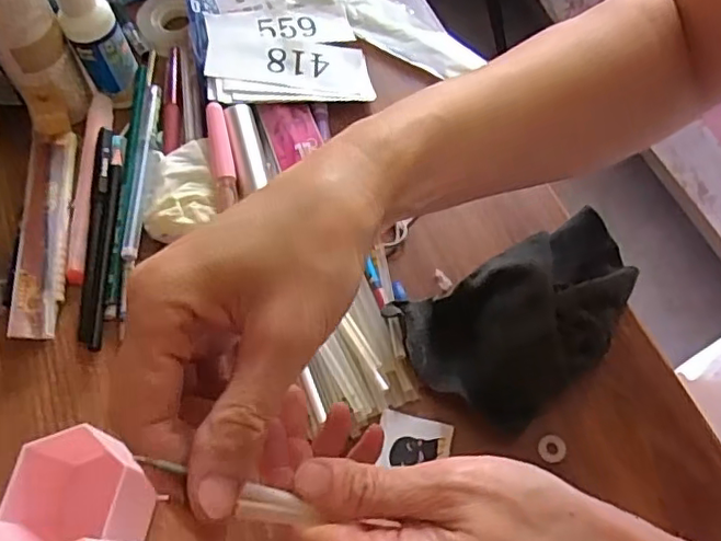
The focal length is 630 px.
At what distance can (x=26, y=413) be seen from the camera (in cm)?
36.6

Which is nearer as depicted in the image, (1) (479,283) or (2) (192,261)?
(2) (192,261)

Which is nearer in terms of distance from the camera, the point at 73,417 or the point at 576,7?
the point at 73,417

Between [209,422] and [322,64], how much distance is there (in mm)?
327

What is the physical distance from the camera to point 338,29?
47.8 cm

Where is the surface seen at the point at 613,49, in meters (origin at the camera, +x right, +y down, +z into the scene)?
(0.119, -0.104, 0.297)

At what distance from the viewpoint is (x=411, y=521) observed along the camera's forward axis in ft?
0.745

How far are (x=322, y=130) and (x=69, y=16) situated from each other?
0.575 feet

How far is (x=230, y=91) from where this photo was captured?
0.427m

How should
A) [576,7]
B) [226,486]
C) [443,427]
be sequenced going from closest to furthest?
[226,486] < [443,427] < [576,7]

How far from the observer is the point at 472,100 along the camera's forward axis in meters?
0.254

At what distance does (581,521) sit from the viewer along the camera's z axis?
0.744 feet

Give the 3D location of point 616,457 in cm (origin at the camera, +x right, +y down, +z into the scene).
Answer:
(13.6, 9.9, 33.5)

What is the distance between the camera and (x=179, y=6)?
0.507 meters

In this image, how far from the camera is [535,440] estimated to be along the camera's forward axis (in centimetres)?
34.7

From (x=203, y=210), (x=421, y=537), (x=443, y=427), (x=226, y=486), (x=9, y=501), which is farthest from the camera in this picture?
(x=203, y=210)

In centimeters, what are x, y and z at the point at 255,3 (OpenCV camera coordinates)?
(-8.0, -20.4, 48.1)

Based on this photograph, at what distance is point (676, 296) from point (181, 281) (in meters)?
1.281

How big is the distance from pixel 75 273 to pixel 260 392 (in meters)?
0.254

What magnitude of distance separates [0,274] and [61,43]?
158mm

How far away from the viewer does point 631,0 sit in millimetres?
318

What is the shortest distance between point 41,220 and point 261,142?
149 mm
